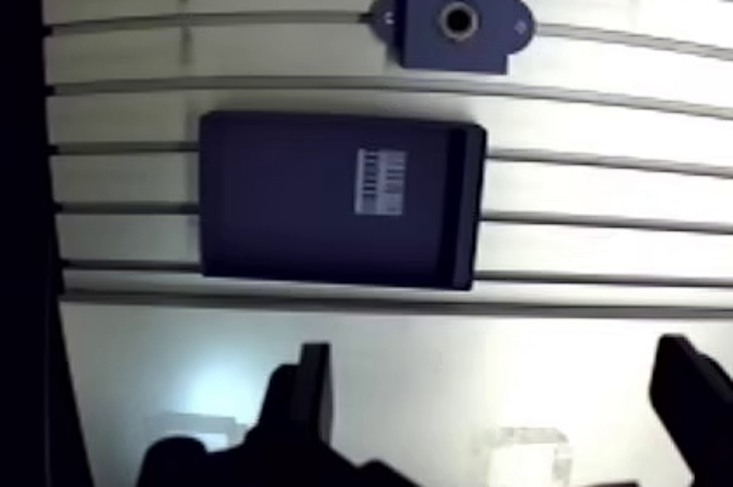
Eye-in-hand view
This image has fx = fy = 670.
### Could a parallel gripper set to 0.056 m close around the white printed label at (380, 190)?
yes

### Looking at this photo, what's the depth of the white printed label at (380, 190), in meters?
0.508 m

